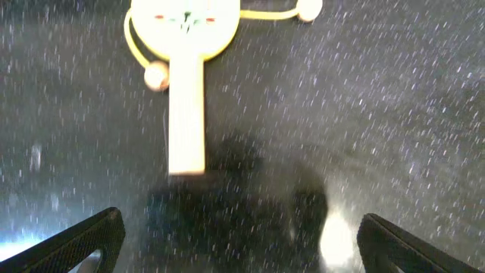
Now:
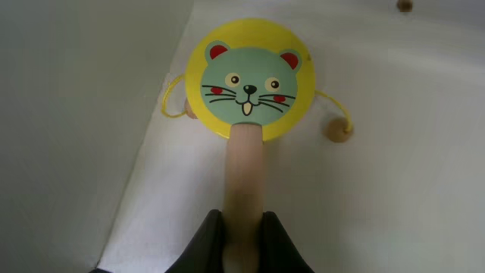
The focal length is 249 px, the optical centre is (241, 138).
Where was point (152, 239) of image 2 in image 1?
out of view
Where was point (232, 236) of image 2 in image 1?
moved
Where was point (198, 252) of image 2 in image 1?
on the gripper
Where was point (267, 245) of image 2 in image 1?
on the gripper
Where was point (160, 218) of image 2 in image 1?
out of view
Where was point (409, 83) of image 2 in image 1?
out of view
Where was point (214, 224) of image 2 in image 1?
on the gripper
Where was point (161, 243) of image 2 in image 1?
out of view
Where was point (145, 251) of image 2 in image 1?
out of view
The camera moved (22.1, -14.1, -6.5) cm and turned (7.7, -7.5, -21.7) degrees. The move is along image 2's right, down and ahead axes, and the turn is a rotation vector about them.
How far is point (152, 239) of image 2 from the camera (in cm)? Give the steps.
In image 1: out of view, so can't triangulate
Depth: about 10.6 cm
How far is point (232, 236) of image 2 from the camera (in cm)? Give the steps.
In image 1: it moved, so can't triangulate
Depth: about 8.4 cm
